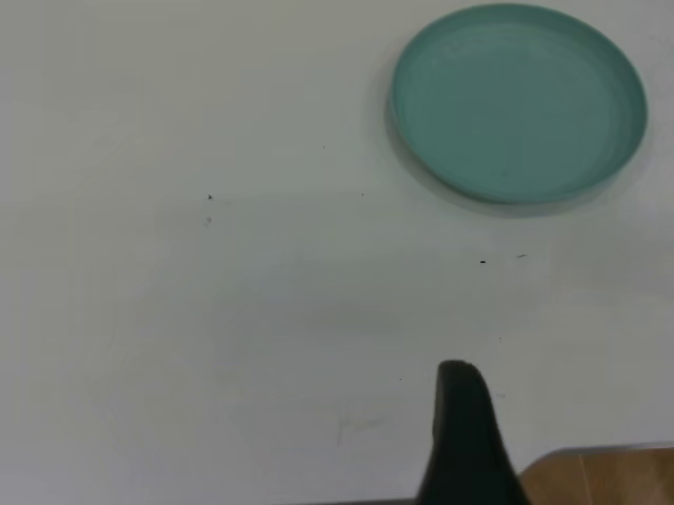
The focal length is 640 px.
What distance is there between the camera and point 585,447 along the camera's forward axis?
16.26 inches

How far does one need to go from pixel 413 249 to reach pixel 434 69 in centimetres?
17.2

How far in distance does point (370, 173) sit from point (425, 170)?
44 mm

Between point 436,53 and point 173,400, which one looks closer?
point 173,400

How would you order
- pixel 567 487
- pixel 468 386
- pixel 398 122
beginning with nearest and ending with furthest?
pixel 468 386, pixel 567 487, pixel 398 122

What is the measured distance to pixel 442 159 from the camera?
0.509 metres

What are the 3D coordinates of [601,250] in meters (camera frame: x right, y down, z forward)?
(0.187, -0.007, 0.473)

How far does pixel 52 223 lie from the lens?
1.602ft

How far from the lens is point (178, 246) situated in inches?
18.84

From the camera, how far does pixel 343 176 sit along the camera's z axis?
1.655 ft

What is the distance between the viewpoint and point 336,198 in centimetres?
49.6

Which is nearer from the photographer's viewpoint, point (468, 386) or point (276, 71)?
point (468, 386)

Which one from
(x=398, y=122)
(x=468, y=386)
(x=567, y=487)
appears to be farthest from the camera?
(x=398, y=122)

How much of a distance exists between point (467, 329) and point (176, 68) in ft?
1.078

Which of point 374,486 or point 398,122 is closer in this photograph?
point 374,486

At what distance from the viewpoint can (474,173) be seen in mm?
503

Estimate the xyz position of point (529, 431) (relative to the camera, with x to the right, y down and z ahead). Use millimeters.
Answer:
(119, 111, 417)

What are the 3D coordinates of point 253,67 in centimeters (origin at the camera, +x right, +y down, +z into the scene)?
(-7.8, -16.5, 55.3)

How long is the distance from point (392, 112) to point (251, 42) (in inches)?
5.84

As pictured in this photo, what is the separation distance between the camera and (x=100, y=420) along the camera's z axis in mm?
424

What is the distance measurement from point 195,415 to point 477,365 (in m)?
0.190

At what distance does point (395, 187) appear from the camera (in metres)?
0.499

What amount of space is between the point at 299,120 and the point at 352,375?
8.59 inches
